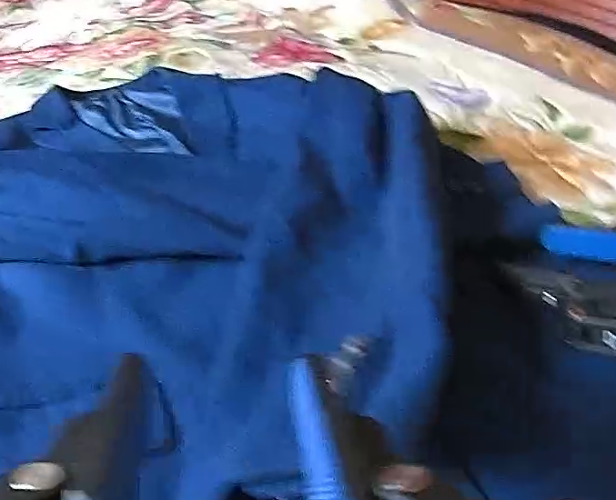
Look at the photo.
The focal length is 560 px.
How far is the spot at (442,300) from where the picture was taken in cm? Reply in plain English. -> It's 27.1 cm away.
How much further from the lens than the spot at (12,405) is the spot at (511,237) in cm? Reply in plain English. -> 11.1 cm.
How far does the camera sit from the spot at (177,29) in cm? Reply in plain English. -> That's 94.2 cm.
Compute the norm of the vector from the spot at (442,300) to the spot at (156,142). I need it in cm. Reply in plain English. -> About 33.4 cm.
